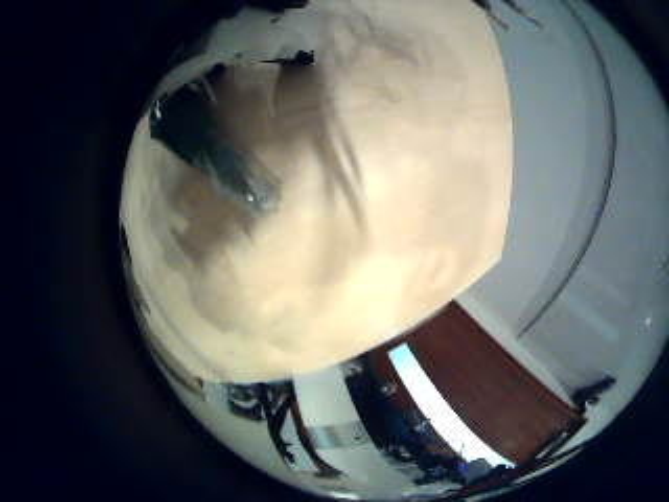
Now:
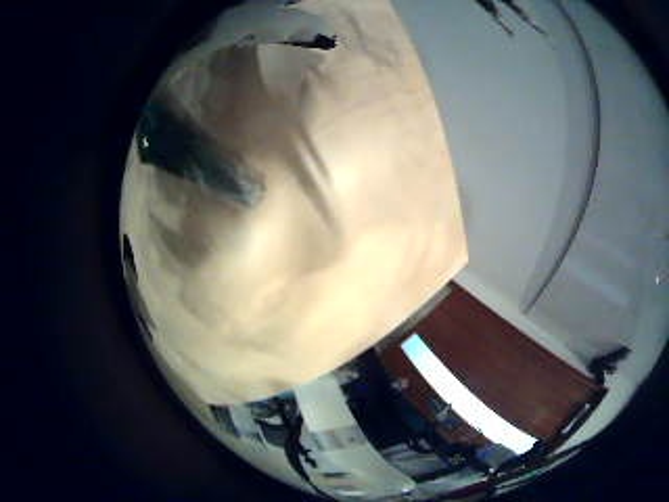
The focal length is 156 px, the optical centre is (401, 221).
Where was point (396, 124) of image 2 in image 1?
[493, 130]
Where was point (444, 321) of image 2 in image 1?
[436, 336]
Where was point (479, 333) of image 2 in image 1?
[470, 353]
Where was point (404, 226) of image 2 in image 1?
[479, 210]
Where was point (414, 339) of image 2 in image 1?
[404, 350]
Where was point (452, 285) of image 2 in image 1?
[452, 303]
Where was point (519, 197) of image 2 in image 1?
[533, 222]
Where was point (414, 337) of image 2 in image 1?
[404, 348]
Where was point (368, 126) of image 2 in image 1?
[481, 125]
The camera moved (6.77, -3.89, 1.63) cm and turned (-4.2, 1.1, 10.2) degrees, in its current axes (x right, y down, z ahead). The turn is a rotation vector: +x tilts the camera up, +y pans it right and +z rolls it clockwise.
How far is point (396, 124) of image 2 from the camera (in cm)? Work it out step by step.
Match in image 1: (493, 130)
Lens distortion: too large to triangulate
Depth ≈ 9.3 cm
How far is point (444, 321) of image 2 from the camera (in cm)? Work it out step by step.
Match in image 1: (436, 336)
Lens distortion: too large to triangulate
Depth ≈ 122.5 cm
